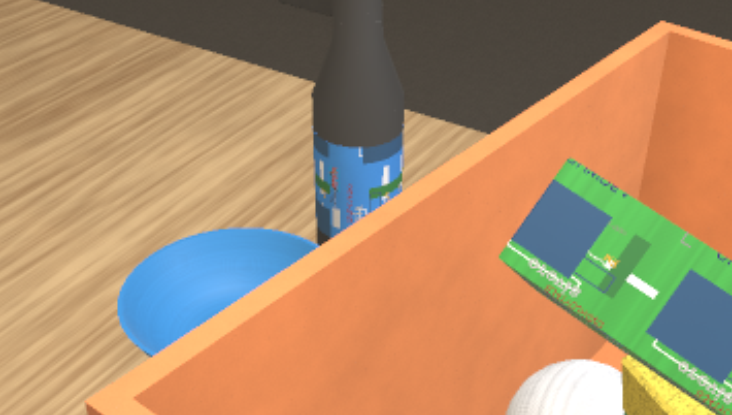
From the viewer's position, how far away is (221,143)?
86.6cm

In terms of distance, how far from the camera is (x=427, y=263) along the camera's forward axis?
41.1 cm

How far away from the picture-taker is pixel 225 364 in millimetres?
328

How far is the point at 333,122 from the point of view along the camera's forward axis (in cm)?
62.8

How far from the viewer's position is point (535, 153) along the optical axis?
45.2cm

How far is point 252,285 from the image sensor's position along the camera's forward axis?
2.243ft

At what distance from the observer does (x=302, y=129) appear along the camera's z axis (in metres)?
0.89
